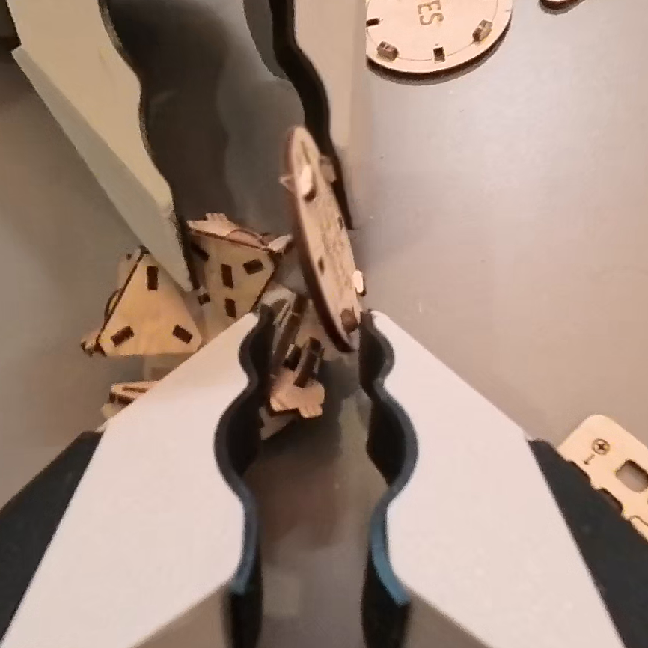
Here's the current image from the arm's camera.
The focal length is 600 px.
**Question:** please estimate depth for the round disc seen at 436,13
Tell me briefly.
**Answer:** Depth: 21.1 cm.

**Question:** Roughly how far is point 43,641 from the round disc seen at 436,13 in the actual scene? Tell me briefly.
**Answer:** My estimate is 21.4 cm.

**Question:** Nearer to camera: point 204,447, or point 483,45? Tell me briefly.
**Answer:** Point 204,447, by the look of it.

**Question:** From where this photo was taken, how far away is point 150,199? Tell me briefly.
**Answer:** The camera is 14.7 cm from point 150,199.

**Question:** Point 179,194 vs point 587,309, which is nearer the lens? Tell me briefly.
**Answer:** Point 587,309 is closest.

